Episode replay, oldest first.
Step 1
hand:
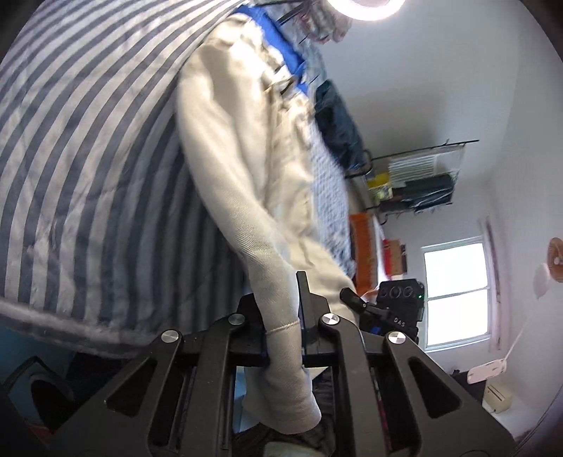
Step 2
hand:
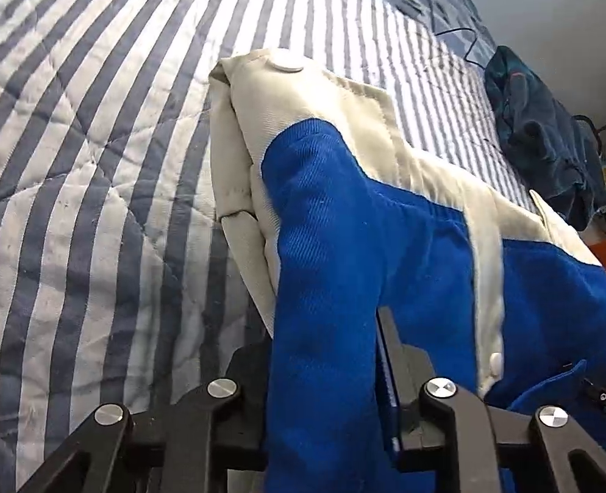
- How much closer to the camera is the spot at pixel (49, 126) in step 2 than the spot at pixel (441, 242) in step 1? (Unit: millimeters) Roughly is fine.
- 2736mm
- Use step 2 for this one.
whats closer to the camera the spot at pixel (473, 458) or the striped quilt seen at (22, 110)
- the spot at pixel (473, 458)
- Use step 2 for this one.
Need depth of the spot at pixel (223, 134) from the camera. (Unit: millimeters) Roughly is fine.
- 127mm
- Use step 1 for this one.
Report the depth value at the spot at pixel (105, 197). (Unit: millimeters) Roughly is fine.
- 124mm
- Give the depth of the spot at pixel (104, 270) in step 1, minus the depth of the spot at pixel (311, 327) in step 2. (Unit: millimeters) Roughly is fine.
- 31mm
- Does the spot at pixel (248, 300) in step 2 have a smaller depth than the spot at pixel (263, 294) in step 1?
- nope
